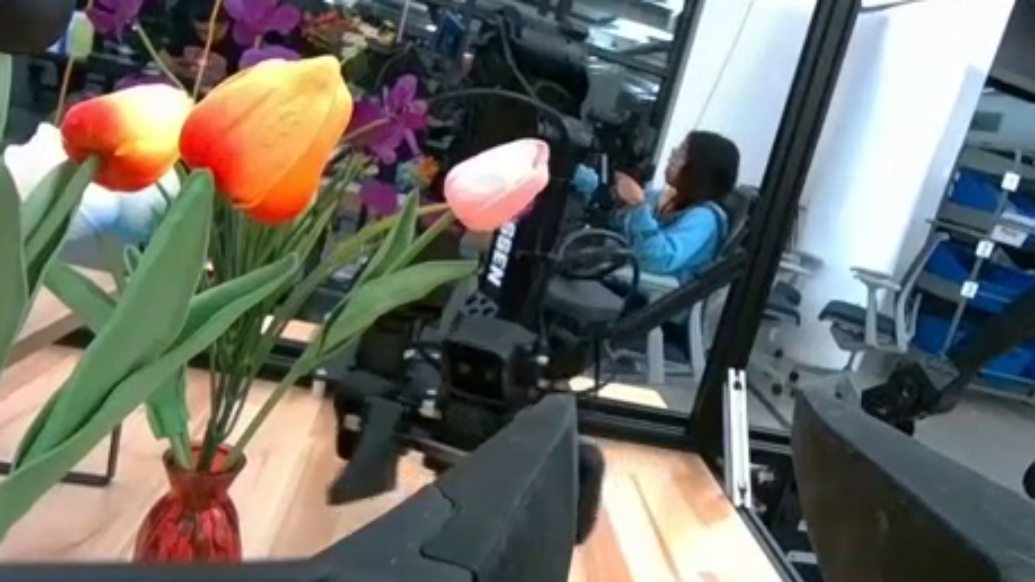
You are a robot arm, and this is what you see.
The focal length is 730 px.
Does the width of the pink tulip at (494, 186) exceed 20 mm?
yes
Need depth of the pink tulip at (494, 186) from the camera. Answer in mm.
310
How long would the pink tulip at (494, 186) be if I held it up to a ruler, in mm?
47
